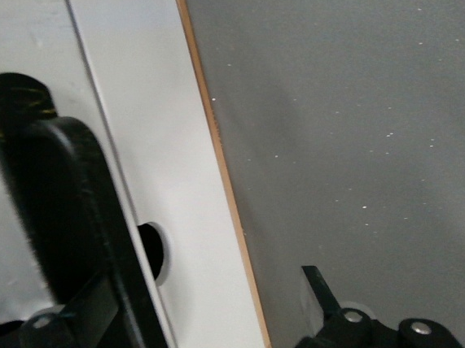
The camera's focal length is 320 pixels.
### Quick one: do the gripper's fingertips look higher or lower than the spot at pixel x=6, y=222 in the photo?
lower

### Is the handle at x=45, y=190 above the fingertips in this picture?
yes

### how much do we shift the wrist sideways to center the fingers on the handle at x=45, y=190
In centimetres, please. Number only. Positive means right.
-6.5

